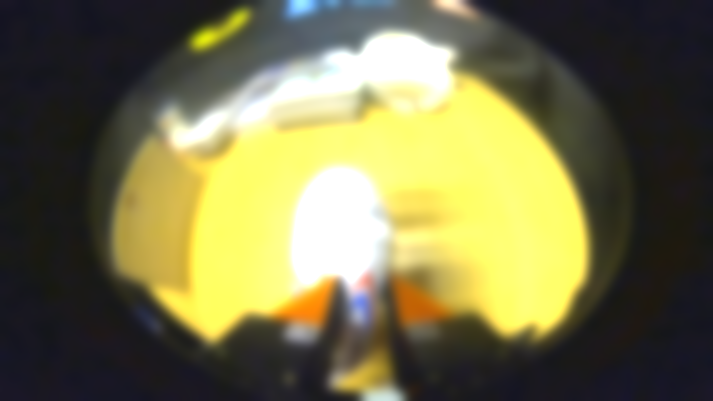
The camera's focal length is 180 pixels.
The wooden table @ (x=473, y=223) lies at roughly 18.3 centimetres from the camera.
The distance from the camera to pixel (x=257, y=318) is 6.7 centimetres.
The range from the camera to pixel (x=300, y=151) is 26.2 centimetres.
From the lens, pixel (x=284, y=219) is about 21.9 centimetres away.
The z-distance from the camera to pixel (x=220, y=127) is 26.0 centimetres.
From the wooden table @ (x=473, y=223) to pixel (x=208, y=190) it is 44.8 centimetres.
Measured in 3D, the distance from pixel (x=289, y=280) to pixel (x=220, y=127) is 36.9 centimetres.
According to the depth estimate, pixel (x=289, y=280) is 18.4 centimetres from the camera.
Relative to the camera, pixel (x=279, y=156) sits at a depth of 26.5 centimetres.
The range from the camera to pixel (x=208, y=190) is 26.9 centimetres.
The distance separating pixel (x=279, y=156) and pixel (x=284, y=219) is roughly 12.6 centimetres.
